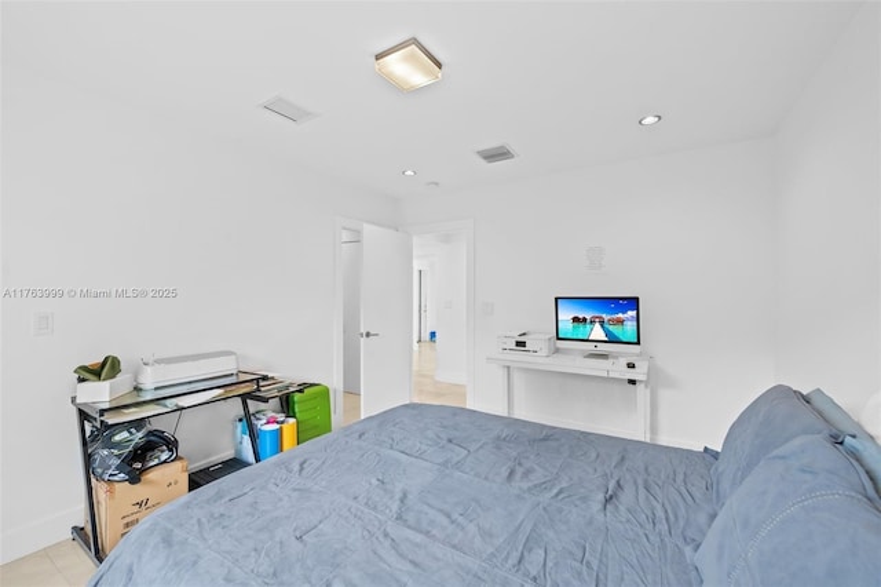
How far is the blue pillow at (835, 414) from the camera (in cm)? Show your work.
Opposite edges: (814, 389), (872, 440)
True span ≈ 25.8 cm
Apparent span = √((872 − 814)² + (440 − 389)²) = 77 px
Focal length ≈ 380 px
Depth = focal length × true span / apparent span = 380 × 25.8 / 77 = 127.3 cm
